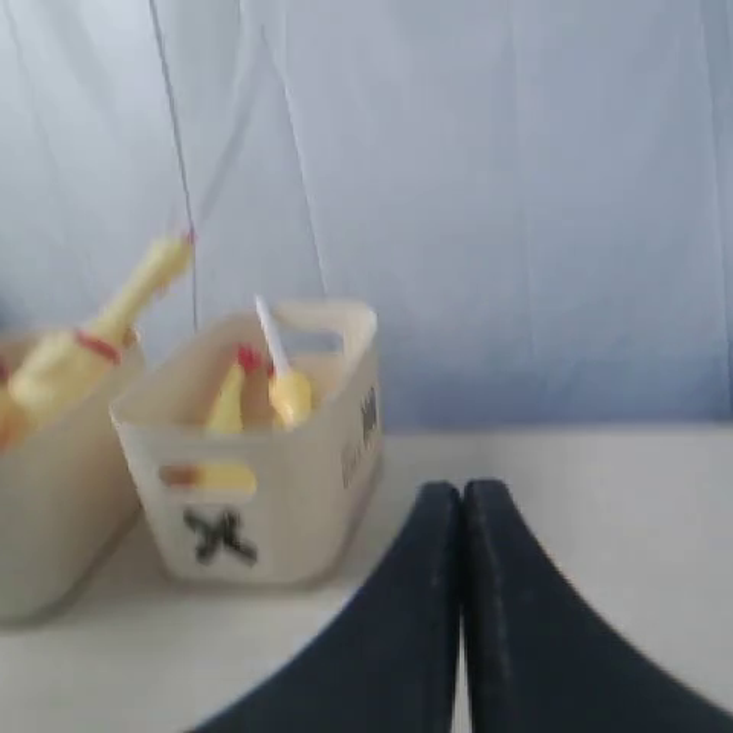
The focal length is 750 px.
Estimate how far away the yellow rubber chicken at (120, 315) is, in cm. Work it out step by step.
Real size ≈ 21.7 cm
Edge pixels: (20, 405), (191, 253)
Size in the image = √((191 - 20)² + (405 - 253)²) = 229 px
Depth = focal length × real size / size in the image = 750 × 21.7 / 229 = 71.1 cm
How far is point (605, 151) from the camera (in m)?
0.812
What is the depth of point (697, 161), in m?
0.804
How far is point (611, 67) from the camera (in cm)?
77.2
